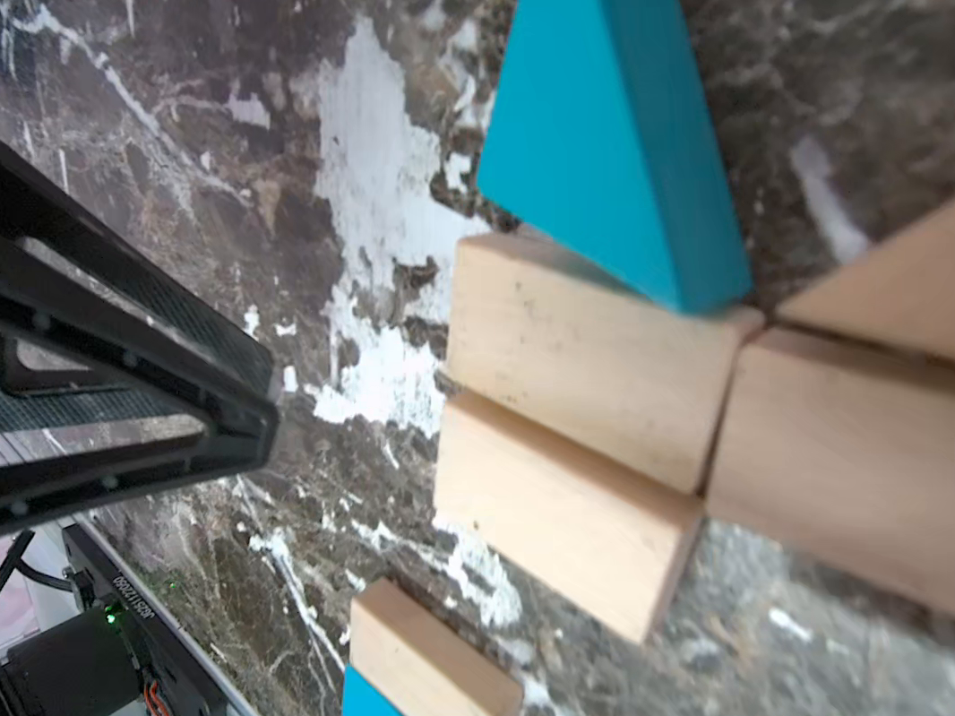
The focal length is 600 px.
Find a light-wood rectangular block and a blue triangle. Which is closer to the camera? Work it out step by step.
Light-wood rectangular block: pixel (581, 521), depth ≈ 12.3 cm
Blue triangle: pixel (599, 163), depth ≈ 8.5 cm
Depths: 8.5 < 12.3
Closer to the camera: blue triangle
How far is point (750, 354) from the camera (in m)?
0.10
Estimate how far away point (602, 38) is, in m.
0.08
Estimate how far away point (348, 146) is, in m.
0.16
